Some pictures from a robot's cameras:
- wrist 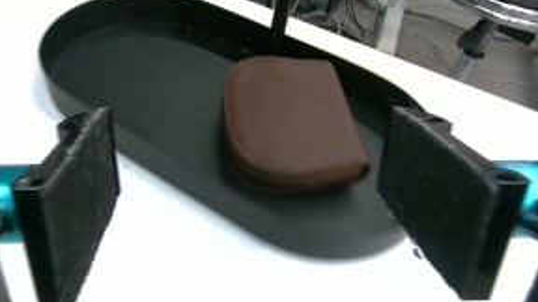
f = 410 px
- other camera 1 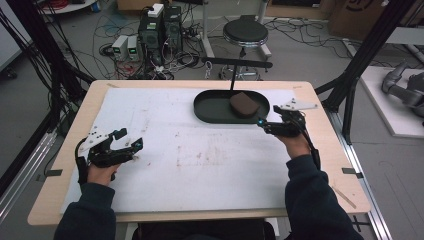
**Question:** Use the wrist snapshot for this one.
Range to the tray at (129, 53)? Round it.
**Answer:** Approximately 34 cm.

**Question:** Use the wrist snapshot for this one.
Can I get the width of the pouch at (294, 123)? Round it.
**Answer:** I'd put it at 8 cm.

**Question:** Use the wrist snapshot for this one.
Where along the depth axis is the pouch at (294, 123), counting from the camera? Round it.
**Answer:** The depth is 25 cm.

